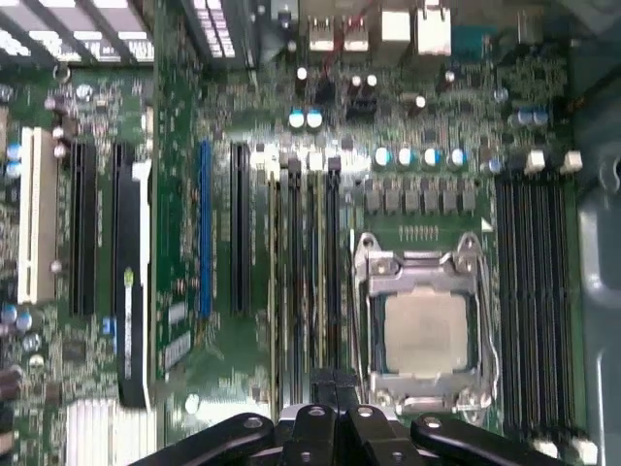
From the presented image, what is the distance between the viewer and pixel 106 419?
0.188 metres

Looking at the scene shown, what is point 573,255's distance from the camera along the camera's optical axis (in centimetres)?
21.2

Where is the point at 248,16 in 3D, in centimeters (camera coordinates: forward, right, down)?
(17.6, -2.8, -10.2)

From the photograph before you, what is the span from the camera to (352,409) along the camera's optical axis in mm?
119

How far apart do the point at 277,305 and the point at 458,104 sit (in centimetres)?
14.9

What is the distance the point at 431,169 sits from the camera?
0.691 ft

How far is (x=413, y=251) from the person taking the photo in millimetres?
206

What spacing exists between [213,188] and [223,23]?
0.258ft

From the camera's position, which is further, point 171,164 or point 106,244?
point 106,244

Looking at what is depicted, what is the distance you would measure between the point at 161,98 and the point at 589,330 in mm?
238

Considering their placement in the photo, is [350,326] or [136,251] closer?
[136,251]

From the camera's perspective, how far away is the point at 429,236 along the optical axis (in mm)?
209

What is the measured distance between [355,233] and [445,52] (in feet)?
0.325

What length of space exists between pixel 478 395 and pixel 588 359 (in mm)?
65

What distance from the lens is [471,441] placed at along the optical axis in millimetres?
96

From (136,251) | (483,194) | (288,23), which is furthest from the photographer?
(483,194)

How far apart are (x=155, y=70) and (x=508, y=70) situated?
0.190 meters

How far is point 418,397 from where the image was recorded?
199 mm

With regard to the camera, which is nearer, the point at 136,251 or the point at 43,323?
the point at 136,251

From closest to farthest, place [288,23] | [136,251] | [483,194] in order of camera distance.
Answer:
[136,251]
[288,23]
[483,194]

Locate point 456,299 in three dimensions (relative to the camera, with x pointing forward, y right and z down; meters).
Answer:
(0.201, 0.077, 0.032)

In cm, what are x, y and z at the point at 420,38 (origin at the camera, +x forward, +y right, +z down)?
(18.5, 5.4, -9.7)

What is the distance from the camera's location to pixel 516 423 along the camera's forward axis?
7.98 inches
